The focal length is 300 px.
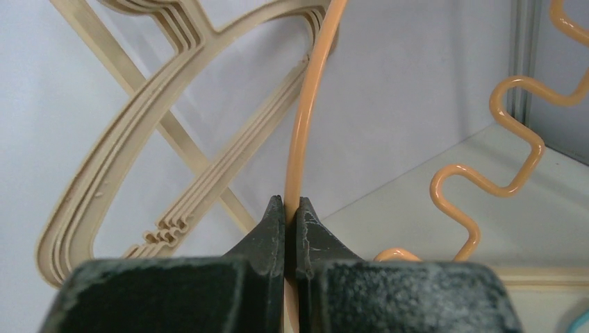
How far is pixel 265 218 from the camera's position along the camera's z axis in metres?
0.11

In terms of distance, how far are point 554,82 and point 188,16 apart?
0.66 metres

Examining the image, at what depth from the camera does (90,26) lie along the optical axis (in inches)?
10.77

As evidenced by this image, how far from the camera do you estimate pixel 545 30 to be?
527 mm

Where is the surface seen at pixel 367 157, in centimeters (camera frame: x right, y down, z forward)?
(14.9, -2.2, 61.8)

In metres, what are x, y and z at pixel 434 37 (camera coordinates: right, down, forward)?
(0.243, -0.229, 0.519)

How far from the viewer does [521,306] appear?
411mm

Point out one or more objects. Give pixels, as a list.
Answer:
- orange hanger (310, 105)

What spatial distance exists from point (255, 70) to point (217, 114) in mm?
91

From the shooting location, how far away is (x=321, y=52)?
126 millimetres

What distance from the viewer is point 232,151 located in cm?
30.4

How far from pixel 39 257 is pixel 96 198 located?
5.3 cm

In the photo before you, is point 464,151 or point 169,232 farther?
point 464,151

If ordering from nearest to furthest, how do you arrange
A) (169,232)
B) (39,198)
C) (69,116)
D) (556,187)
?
(169,232) → (69,116) → (39,198) → (556,187)

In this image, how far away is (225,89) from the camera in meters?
0.46

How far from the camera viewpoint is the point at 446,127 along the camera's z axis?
2.097ft

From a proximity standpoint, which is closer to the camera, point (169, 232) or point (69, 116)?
point (169, 232)

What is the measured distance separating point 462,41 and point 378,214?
1.185 feet
